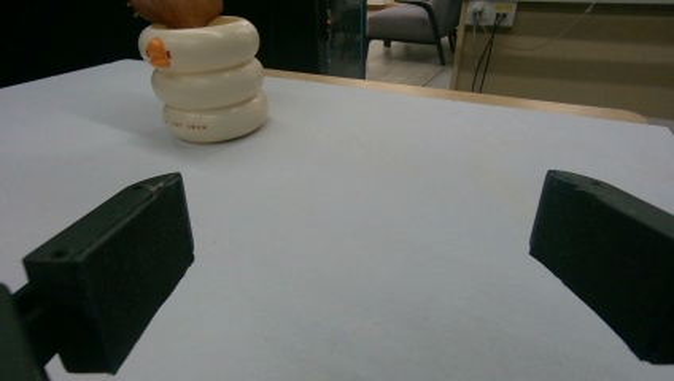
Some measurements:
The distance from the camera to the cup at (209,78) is 0.292 m.
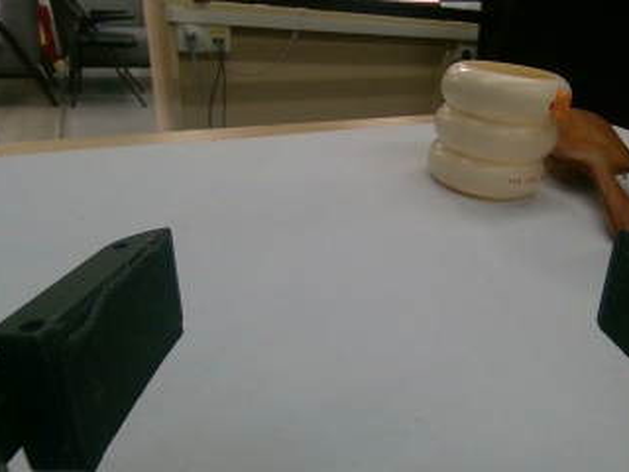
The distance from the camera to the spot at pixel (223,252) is 0.262 m.
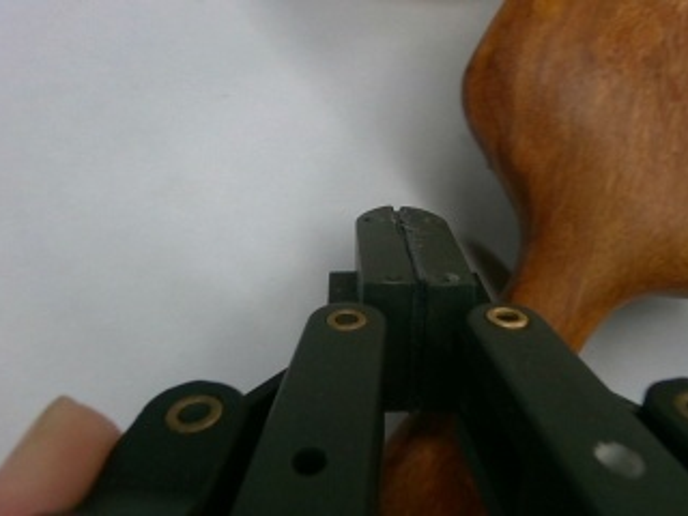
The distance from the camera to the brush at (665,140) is 0.076 m.
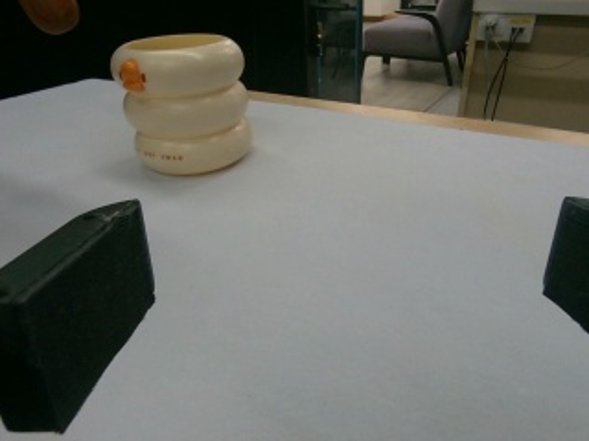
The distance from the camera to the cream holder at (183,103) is 0.310 m.
